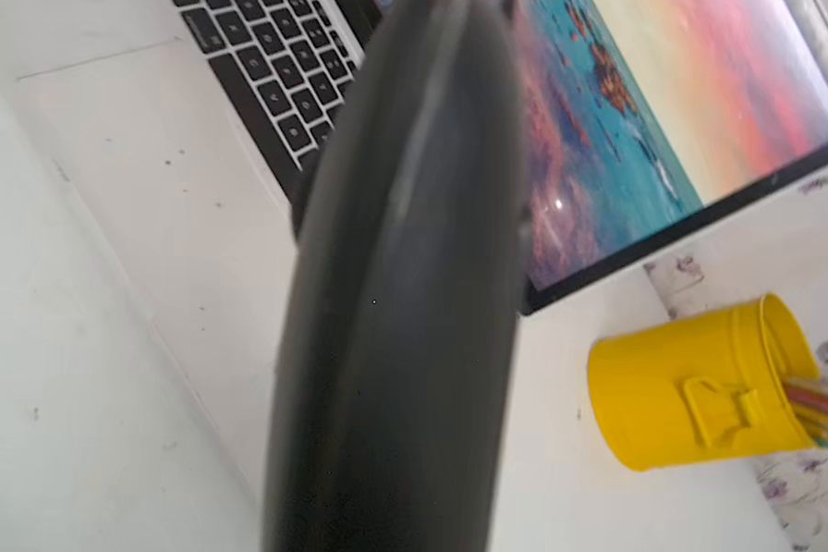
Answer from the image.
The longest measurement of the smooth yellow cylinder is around 147 mm.
